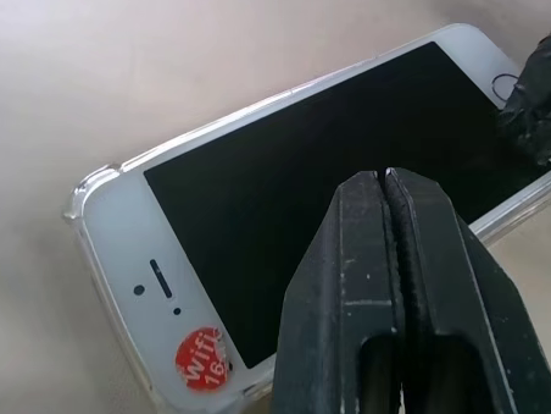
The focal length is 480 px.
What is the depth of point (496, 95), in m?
0.14
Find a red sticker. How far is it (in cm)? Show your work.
Pixel: (200, 360)
Endpoints: (201, 327), (201, 391)
Apparent size = 391 − 327 = 64 px
Actual size ≈ 1.2 cm
Distance = focal length × actual size ÷ apparent size = 480 × 1.2 ÷ 64 = 9.0 cm
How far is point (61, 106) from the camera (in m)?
0.13
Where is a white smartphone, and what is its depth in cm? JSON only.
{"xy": [198, 230], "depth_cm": 10.7}
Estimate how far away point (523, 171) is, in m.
0.12
